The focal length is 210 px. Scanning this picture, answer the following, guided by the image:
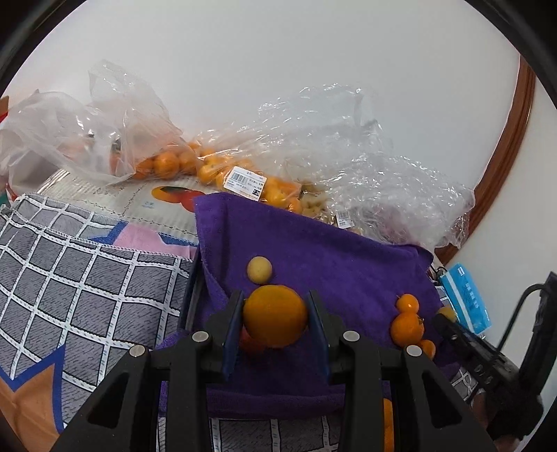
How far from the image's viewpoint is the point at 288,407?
0.099 metres

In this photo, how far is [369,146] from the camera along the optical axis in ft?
1.019

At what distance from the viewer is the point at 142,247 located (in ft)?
0.578

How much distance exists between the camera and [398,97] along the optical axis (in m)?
0.288

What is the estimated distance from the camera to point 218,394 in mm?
90

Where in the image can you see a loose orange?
[388, 424]

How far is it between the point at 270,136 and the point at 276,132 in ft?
0.036

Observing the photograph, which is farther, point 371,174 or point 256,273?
point 371,174

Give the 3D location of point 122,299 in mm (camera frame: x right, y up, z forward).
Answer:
(-119, -46, 133)

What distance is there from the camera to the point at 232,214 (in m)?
0.227

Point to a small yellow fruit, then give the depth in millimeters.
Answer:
(259, 268), 189 millimeters

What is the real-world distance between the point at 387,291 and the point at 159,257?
280 mm

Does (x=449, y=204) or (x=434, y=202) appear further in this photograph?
(x=434, y=202)

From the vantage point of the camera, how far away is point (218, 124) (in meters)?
0.313

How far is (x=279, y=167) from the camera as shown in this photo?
0.992ft

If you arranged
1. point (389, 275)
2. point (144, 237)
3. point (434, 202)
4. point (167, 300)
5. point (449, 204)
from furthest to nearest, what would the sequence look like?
point (389, 275)
point (434, 202)
point (449, 204)
point (144, 237)
point (167, 300)

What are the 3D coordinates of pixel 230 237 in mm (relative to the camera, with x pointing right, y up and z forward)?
(-45, 4, 216)

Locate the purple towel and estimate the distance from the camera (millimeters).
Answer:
(331, 257), 271 millimeters

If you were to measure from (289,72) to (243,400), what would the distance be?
0.404 meters

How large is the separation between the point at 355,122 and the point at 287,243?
207 millimetres

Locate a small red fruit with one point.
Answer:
(249, 342)
